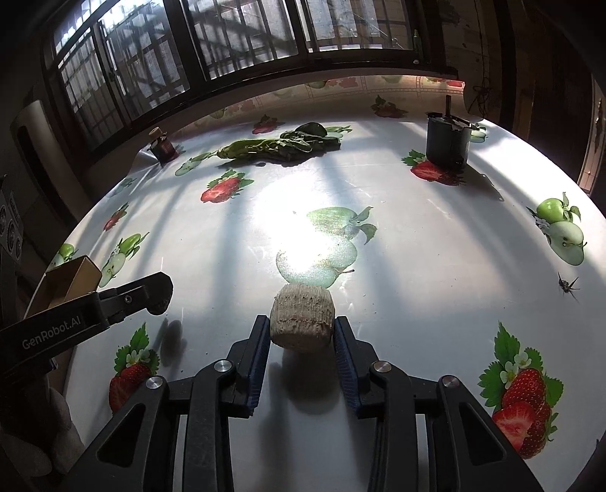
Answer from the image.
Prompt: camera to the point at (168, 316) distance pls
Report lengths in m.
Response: The point at (168, 316) is at a depth of 0.162 m.

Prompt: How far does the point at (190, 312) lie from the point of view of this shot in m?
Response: From the look of it, the point at (190, 312) is 0.160 m from the camera.

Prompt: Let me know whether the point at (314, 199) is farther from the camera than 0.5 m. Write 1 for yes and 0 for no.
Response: 0

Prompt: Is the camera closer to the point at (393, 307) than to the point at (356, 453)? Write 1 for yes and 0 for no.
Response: 0

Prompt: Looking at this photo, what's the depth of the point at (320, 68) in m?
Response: Relative to the camera, the point at (320, 68) sits at a depth of 0.797 m.

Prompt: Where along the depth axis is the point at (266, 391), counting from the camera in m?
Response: Measured from the camera, the point at (266, 391) is 0.115 m away.

